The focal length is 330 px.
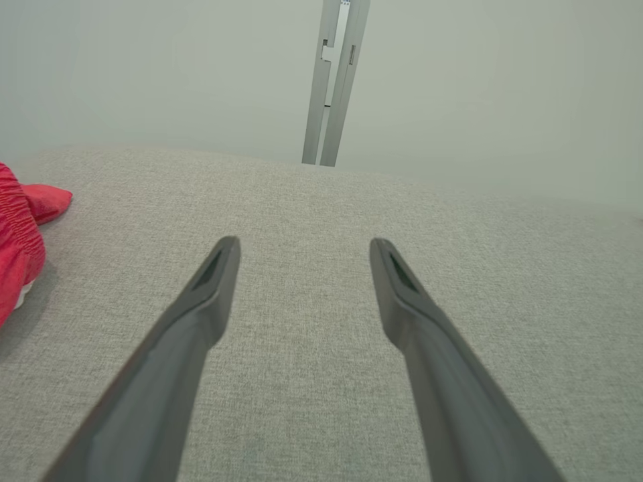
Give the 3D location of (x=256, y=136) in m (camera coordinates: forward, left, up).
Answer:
(0.704, 0.142, 0.232)

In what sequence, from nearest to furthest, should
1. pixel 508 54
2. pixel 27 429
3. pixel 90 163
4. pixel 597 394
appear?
pixel 27 429 → pixel 597 394 → pixel 90 163 → pixel 508 54

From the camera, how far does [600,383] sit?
0.223 meters

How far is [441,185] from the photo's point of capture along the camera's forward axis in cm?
46.4

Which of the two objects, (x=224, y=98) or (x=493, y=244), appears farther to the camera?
(x=224, y=98)

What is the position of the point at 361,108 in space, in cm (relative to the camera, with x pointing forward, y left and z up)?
(69.6, -8.5, 28.4)

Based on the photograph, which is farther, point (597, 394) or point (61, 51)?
point (61, 51)

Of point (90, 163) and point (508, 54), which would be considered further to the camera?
point (508, 54)

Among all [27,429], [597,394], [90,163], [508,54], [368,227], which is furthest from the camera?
[508,54]

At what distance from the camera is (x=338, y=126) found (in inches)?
28.15

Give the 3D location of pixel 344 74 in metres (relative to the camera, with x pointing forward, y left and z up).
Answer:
(0.651, -0.047, 0.338)

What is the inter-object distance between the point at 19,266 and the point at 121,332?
2.69 inches

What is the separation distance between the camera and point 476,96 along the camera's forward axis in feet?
2.290

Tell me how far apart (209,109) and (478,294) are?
616mm

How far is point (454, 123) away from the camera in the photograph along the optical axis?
0.729 m

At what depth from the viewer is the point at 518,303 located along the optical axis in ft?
0.881

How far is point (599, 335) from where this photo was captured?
0.257 metres

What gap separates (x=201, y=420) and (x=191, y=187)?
240 millimetres

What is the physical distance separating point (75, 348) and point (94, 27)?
0.652 m

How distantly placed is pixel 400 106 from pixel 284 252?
558 millimetres

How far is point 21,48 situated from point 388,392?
2.769ft

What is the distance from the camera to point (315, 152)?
2.446 feet

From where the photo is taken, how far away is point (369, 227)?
12.65 inches
